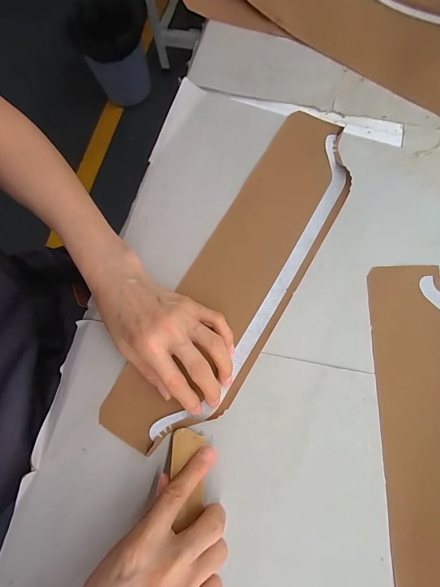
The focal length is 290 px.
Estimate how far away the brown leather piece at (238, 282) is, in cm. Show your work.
Endpoints: (341, 126), (132, 448)
Real span ≈ 40.5 cm
Apparent span = √((341 - 132)² + (448 - 126)²) = 384 px
Distance from the camera = focal length · real span / apparent span = 290 · 40.5 / 384 = 30.6 cm
